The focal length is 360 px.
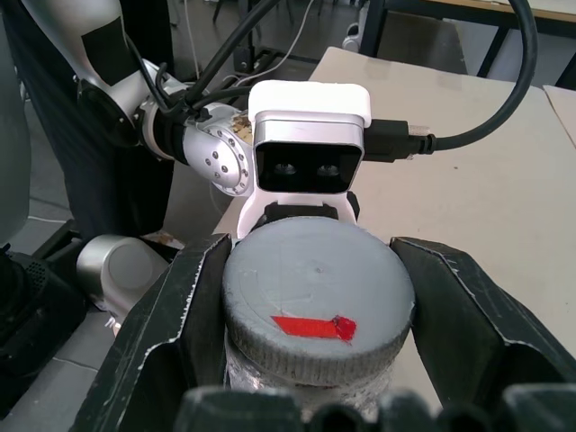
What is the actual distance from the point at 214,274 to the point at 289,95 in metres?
0.080

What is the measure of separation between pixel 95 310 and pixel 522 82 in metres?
0.432

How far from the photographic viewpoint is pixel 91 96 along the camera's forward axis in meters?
0.281

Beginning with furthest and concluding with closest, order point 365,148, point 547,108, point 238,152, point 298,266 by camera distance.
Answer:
point 547,108, point 238,152, point 365,148, point 298,266

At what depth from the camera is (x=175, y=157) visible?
30.4cm

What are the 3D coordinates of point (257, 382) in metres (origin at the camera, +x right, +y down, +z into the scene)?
(-0.006, 0.037, 0.077)

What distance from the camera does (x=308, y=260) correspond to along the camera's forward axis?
89 mm

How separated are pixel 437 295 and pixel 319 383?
0.031 meters

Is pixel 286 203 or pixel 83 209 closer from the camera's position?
pixel 286 203

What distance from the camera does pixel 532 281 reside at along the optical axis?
309mm

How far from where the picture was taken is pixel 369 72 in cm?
62.1

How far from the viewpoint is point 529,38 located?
0.140 m

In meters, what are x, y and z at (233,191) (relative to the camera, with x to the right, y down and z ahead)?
(-0.039, -0.017, 0.271)

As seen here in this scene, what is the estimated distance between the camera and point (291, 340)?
0.232 feet

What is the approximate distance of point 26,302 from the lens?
30.6 centimetres

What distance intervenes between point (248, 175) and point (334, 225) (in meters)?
0.160

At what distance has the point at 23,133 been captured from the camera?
0.991 feet

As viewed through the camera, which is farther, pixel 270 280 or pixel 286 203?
pixel 286 203

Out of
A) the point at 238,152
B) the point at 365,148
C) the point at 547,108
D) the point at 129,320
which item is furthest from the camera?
the point at 547,108

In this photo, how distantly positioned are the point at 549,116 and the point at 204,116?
0.554 metres

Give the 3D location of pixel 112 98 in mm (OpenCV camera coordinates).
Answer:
(-140, -94, 288)

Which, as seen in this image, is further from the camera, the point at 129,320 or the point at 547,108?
the point at 547,108
